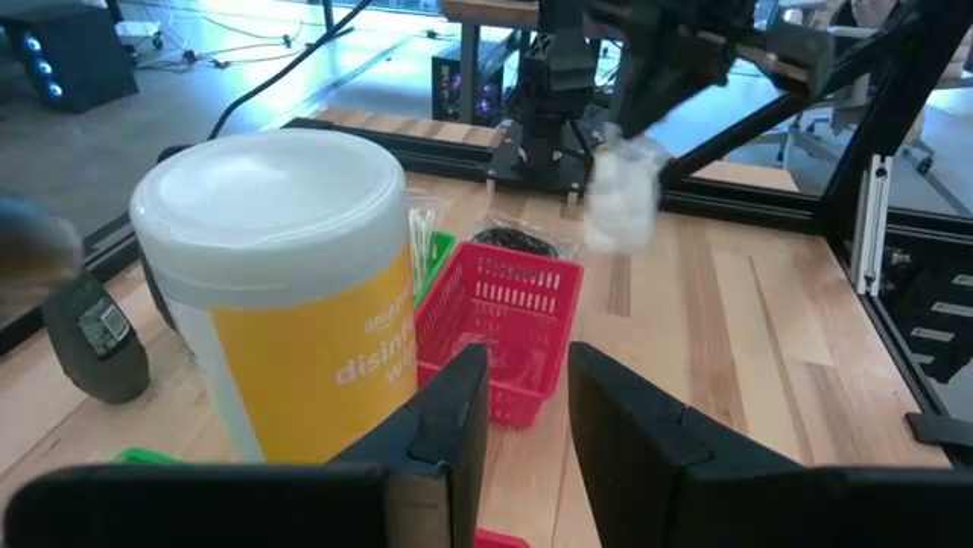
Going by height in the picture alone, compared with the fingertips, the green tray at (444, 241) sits higher.
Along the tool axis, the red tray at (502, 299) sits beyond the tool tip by 13 inches.
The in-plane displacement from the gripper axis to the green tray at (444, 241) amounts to 2 inches to the left and 3 inches down.
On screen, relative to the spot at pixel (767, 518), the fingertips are higher.
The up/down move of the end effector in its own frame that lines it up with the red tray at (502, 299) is 5 inches down.
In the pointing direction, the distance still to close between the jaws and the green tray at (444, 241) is 13 inches.
